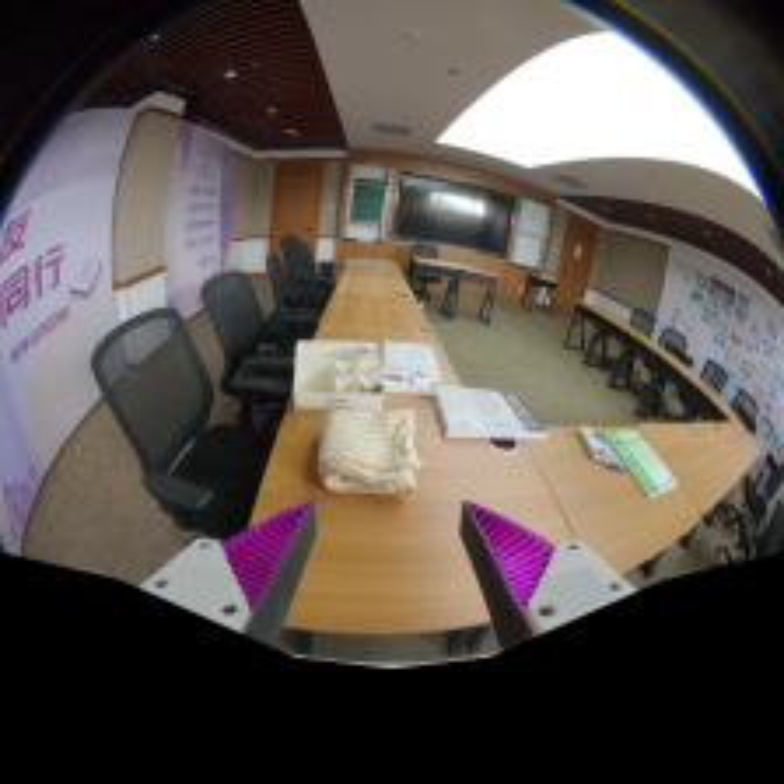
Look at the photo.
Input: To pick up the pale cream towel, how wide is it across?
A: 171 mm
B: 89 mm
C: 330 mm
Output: A
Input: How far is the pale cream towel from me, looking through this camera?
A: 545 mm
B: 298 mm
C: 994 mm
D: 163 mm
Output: A
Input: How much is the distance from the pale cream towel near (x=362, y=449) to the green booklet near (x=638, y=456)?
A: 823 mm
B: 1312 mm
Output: A
